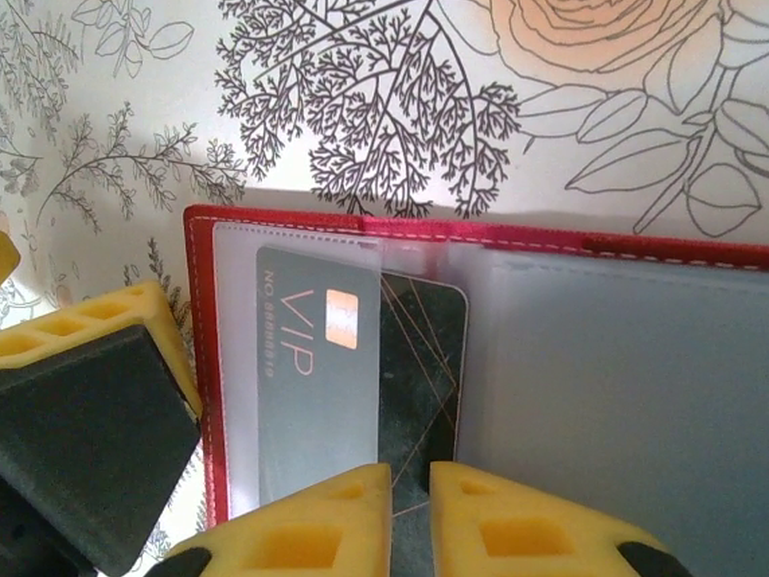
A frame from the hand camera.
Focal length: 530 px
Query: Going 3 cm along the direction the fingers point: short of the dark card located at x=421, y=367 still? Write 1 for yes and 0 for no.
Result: 0
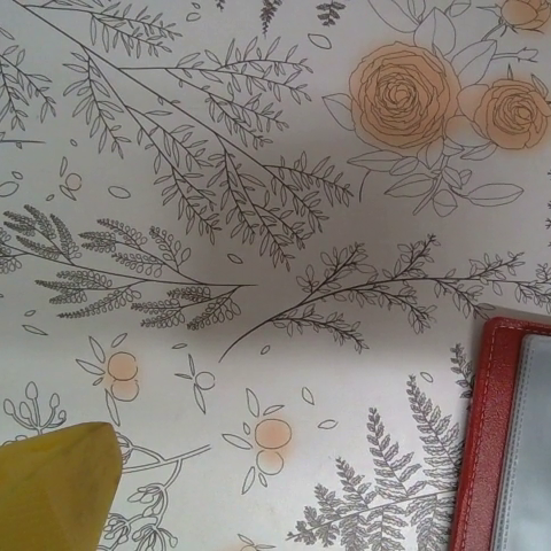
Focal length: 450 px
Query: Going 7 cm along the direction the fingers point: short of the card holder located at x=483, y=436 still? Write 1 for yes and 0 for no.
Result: 0
